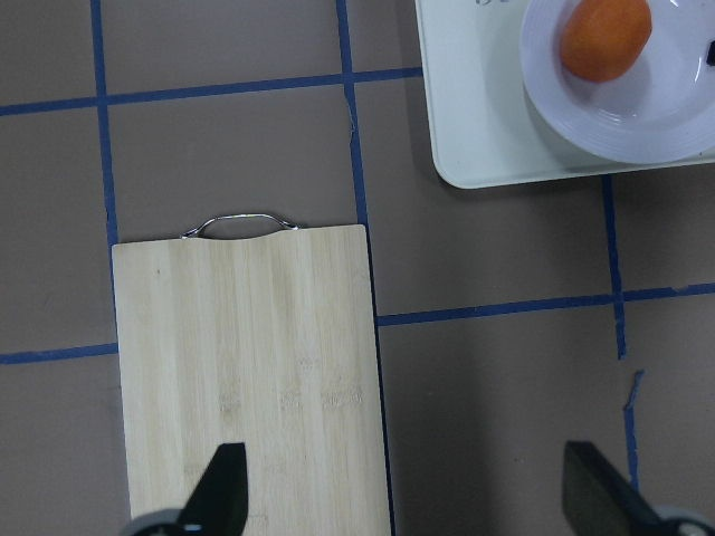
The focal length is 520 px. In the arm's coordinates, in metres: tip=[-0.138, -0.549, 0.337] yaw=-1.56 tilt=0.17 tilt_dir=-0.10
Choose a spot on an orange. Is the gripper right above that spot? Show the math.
Orange: at (607, 32)
Where the gripper would land: (370, 351)
Error right in the image ~ 0.205 m
Error up in the image ~ 0.271 m
Image right, in the arm's axes = (cos(yaw), sin(yaw)) = (cos(-1.56), sin(-1.56)) = (0.011, -1.000)
Image up, in the arm's axes = (-sin(yaw), cos(yaw)) = (1.000, 0.011)
Move = error right * image right + error up * image up = 0.205 * (0.011, -1.000) + 0.271 * (1.000, 0.011) = (0.273, -0.202) m
Goal = tip + move = (-0.138, -0.549) + (0.273, -0.202) = (0.135, -0.751) m
Length of the move = sqrt(0.273**2 + (-0.202)**2) = 0.340 m
Lined up (within 0.02 m)? 0.340 >= 0.02, so no
